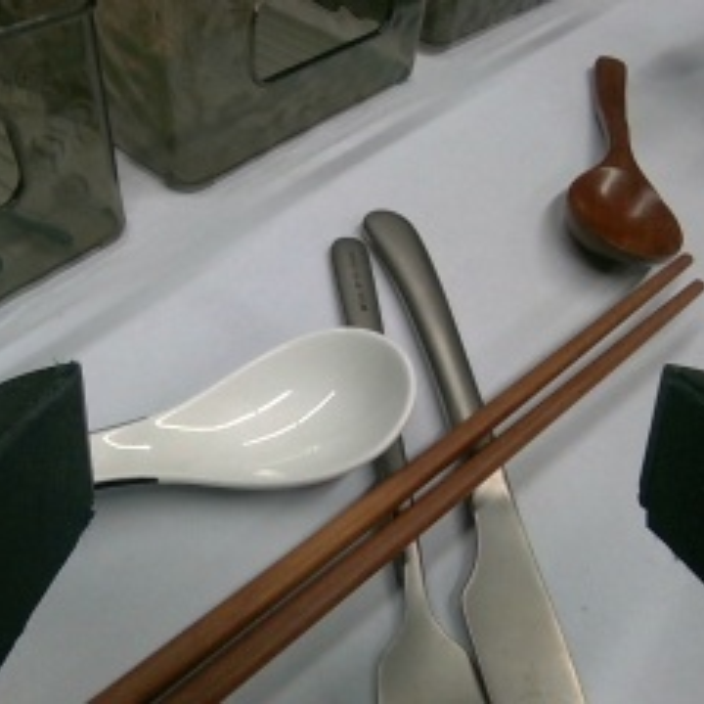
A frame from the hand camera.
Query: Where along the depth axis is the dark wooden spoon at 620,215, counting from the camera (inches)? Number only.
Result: 8.9
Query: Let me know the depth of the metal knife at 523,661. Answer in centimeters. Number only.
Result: 13.6
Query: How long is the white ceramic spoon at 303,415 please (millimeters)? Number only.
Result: 70
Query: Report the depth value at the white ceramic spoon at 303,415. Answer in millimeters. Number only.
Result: 162
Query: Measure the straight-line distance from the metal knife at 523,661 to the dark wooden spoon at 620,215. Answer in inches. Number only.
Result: 6.3
